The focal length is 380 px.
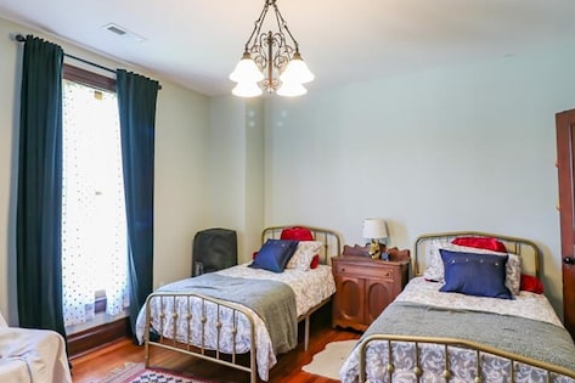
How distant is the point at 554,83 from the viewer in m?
3.61

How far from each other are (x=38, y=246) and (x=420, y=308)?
2.79 m

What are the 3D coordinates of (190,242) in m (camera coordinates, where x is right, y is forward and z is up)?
(-1.15, 4.42, -0.60)

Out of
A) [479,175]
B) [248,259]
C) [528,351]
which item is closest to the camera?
[528,351]

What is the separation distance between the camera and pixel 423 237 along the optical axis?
13.3 feet

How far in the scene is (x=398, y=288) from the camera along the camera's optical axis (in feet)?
12.4

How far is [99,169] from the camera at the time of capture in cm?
332

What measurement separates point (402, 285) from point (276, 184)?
187 centimetres

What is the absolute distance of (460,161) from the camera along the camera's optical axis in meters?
3.97

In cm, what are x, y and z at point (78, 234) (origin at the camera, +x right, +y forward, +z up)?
(-180, 313, -36)

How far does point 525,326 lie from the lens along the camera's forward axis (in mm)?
2381

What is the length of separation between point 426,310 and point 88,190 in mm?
2847

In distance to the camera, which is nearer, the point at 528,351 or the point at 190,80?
the point at 528,351

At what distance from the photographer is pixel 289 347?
9.65 ft

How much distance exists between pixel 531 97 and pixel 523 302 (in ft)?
6.14

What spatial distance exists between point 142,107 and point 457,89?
10.2 ft

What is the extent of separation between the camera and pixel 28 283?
2.64 meters

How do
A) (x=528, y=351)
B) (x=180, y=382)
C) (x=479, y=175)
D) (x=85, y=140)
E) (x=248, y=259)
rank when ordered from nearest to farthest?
(x=528, y=351), (x=180, y=382), (x=85, y=140), (x=479, y=175), (x=248, y=259)

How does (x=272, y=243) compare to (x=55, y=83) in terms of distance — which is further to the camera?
(x=272, y=243)

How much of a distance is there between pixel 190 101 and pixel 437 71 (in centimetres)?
270

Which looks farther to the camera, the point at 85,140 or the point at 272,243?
the point at 272,243

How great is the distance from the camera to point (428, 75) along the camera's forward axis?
411 cm

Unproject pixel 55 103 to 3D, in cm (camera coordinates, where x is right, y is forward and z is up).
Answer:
(-182, 284, 68)
